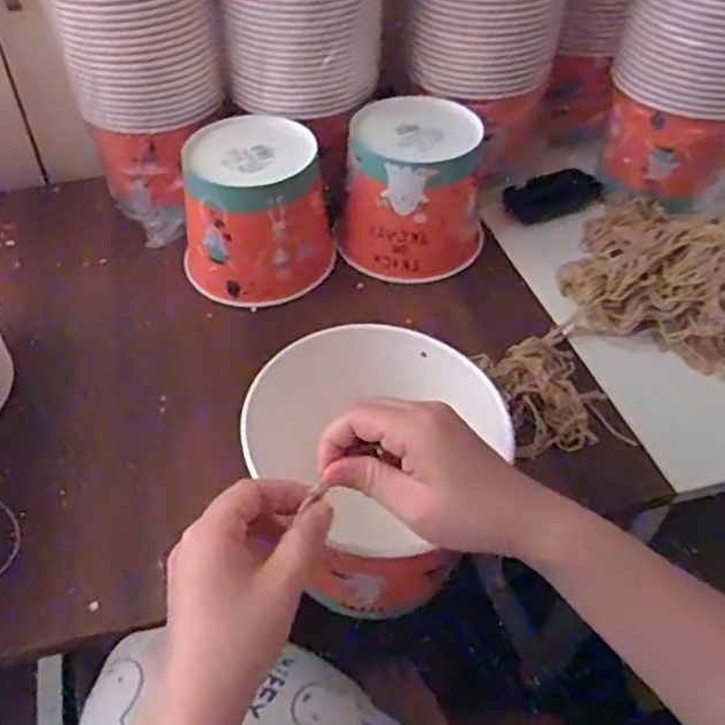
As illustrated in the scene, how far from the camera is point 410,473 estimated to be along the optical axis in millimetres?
352

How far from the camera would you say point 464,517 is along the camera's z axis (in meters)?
0.35

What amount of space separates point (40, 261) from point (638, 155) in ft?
2.33

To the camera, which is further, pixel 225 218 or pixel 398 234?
pixel 398 234

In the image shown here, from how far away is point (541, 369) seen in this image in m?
0.62

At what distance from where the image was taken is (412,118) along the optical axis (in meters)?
0.71

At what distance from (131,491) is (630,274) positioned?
498 millimetres

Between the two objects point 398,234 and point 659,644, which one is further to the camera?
point 398,234

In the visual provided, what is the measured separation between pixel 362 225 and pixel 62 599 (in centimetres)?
43.9

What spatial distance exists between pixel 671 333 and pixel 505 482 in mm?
401

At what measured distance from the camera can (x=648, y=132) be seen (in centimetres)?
78.3

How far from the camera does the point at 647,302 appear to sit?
0.68 m

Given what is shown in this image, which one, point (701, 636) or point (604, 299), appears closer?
point (701, 636)

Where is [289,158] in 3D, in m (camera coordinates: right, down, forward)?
(-0.074, -0.202, 0.649)

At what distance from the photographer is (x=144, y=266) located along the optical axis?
751mm

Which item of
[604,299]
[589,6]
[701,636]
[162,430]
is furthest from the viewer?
[589,6]

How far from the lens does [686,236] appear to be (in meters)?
0.69

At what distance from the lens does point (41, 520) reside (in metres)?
0.54

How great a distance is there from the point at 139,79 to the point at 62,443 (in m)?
0.35

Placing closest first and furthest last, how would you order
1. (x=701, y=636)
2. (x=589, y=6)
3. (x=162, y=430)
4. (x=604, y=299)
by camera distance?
1. (x=701, y=636)
2. (x=162, y=430)
3. (x=604, y=299)
4. (x=589, y=6)

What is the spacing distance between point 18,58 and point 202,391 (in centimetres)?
50.3

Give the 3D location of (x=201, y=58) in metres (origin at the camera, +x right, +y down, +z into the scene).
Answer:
(-0.160, -0.301, 0.632)

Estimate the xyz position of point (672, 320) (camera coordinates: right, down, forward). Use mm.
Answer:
(289, -45, 678)
